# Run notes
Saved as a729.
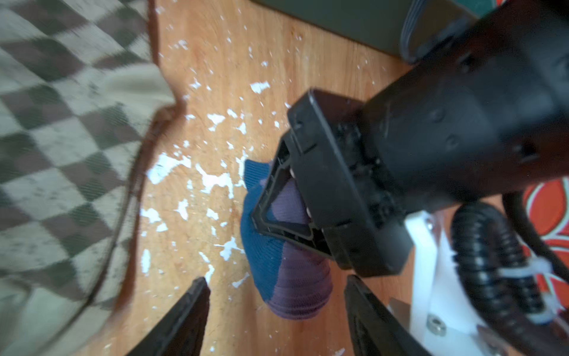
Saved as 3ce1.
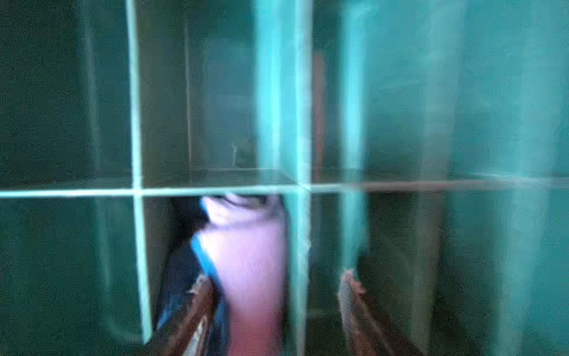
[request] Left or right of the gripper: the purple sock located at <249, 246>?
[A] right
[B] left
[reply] [B]
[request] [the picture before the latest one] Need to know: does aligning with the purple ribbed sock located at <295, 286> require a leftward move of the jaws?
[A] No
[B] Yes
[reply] [A]
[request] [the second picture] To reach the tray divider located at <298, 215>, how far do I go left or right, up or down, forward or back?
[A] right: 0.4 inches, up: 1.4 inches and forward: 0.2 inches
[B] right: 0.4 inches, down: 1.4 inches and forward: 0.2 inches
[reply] [A]
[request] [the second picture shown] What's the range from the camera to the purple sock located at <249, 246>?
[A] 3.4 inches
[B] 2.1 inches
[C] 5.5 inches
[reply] [A]
